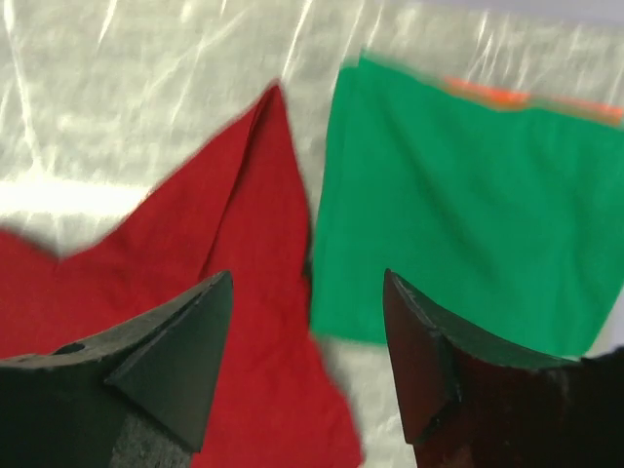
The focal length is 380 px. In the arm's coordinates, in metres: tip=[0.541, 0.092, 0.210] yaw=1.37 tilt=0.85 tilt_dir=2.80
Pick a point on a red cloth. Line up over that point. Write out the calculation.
Red cloth: at (230, 212)
Going straight down, the gripper lands at: (283, 245)
Offset right in the image ≈ -0.045 m
Offset up in the image ≈ 0.029 m
Image right, in the arm's axes = (cos(yaw), sin(yaw)) = (cos(1.37), sin(1.37)) = (0.199, 0.980)
Image up, in the arm's axes = (-sin(yaw), cos(yaw)) = (-0.980, 0.199)
Move = offset right · image right + offset up · image up = -0.045 · (0.199, 0.980) + 0.029 · (-0.980, 0.199) = (-0.037, -0.038) m
Target = tip + move = (0.541, 0.092) + (-0.037, -0.038) = (0.504, 0.054) m
Length of the move = √((-0.037)² + (-0.038)²) = 0.053 m
Already lined up (within 0.02 m)? 0.053 ≥ 0.02, so no
